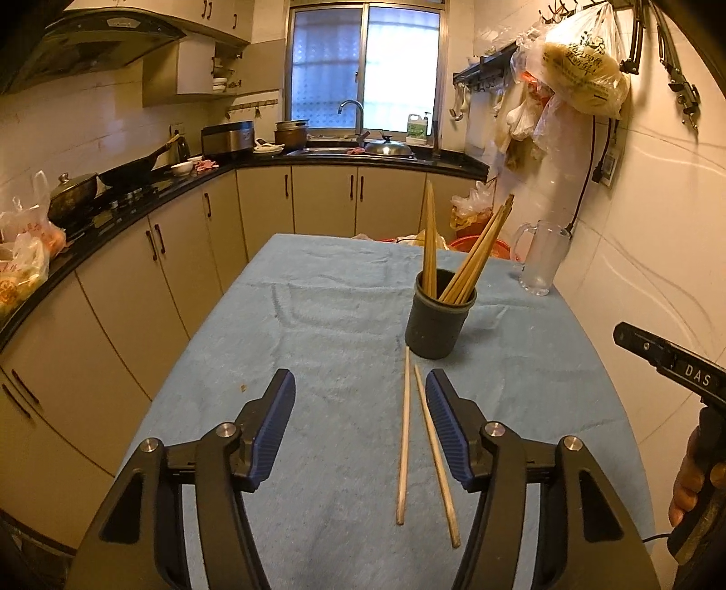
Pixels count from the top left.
which of the dark round holder at (438, 316) and the spot at pixel (446, 491) does the camera see from farther away
the dark round holder at (438, 316)
i need the depth for the blue cloth at (318, 327)
(in centimetres)
41.1 cm
Give me the range from the camera to the spot at pixel (153, 290). (in centimetres)
88.7 cm
Give the depth of the spot at pixel (151, 413) relative to the camera. (in centimetres)
25.6 cm
Estimate the camera's range to the spot at pixel (475, 218). (in centimetres)
121.7 cm
Tell which is farther away: the spot at pixel (284, 312) or the spot at pixel (291, 226).
the spot at pixel (291, 226)
Estimate the camera's range to the spot at pixel (213, 416). (in centimetres)
27.4 cm
Measure the dark round holder at (438, 316) to the blue cloth at (318, 327), straight line. (in centimetres)
17.9 cm
